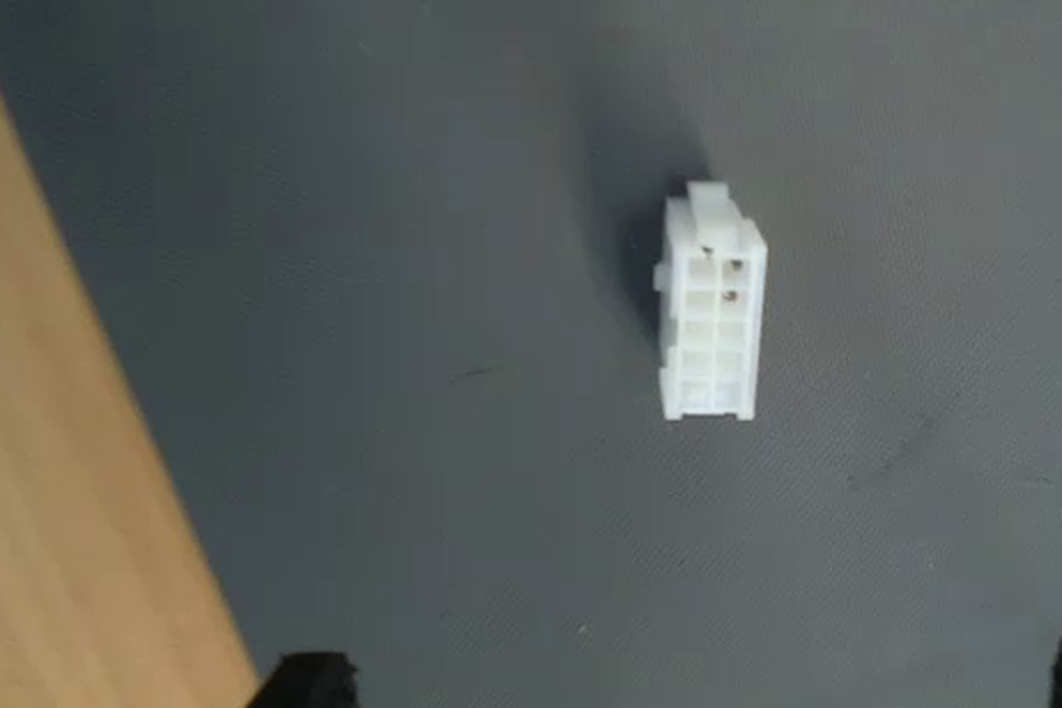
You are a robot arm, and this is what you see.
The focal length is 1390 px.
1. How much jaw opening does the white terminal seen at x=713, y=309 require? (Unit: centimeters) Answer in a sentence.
The span of the white terminal seen at x=713, y=309 from edge to edge is 1.3 centimeters.
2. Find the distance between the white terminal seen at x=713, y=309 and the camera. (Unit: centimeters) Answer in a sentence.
In camera coordinates, the white terminal seen at x=713, y=309 has a depth of 17.9 centimeters.
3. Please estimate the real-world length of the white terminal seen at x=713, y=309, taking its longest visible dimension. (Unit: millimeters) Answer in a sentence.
The true length of the white terminal seen at x=713, y=309, not its pixel size, is 32 millimeters.
